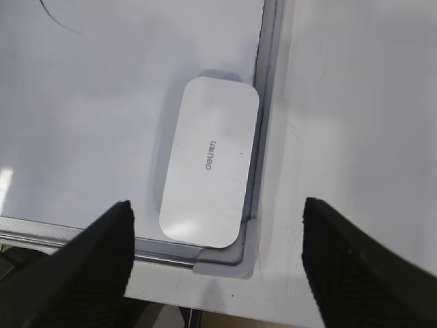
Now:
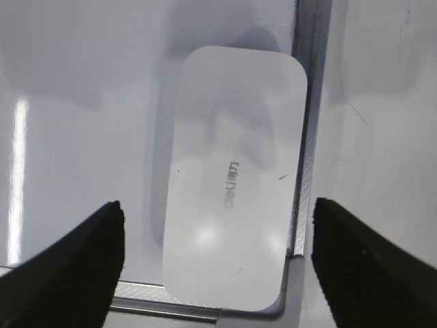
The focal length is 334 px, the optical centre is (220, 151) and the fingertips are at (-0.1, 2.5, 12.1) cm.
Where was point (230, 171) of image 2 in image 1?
[210, 146]
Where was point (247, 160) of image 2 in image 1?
[222, 141]
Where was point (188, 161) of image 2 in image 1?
[184, 137]
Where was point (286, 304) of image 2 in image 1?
[244, 255]
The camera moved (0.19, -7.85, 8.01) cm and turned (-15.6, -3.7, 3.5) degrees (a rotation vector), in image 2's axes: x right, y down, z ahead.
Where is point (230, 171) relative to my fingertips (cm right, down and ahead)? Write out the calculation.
Same point in image 1: (210, 146)
Lens distortion: small
With the camera's turn undone = (210, 146) rotated by (15.6, 3.7, -3.5) degrees = (229, 52)
Shift in y = 52 − 171 = -119 px
Pixels from centre = 52 − 151 = -99 px
Depth = (focal length × move down − pixels from centre × move ahead) / shift = (334 × (-7.85) − (-99) × 8.01) / (-119) = (-2621.9 − (-792.99)) / (-119) = -1828.91 / (-119) = 15.4 cm
Right of the camera = (x − centre x) × depth / focal length = (230 − 220) × 15.4 / 334 = 0.5 cm
Down from the camera = (y − centre y) × depth / focal length = (171 − 151) × 15.4 / 334 = 0.9 cm
Offset = (right, down, depth) − fingertips = (0.5, 0.9, 15.4) − (-0.1, 2.5, 12.1) = (0.6, -1.6, 3.3) cm
Between the fingers? no
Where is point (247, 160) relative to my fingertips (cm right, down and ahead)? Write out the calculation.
Same point in image 1: (222, 141)
Lens distortion: small
With the camera's turn undone = (222, 141) rotated by (15.6, 3.7, -3.5) degrees = (241, 46)
Shift in y = 46 − 160 = -114 px
Pixels from centre = 46 − 151 = -105 px
Depth = (focal length × move down − pixels from centre × move ahead) / shift = (334 × (-7.85) − (-105) × 8.01) / (-114) = (-2621.9 − (-841.05)) / (-114) = -1780.85 / (-114) = 15.6 cm
Right of the camera = (x − centre x) × depth / focal length = (247 − 220) × 15.6 / 334 = 1.3 cm
Down from the camera = (y − centre y) × depth / focal length = (160 − 151) × 15.6 / 334 = 0.4 cm
Offset = (right, down, depth) − fingertips = (1.3, 0.4, 15.6) − (-0.1, 2.5, 12.1) = (1.4, -2.1, 3.5) cm
Between the fingers? no
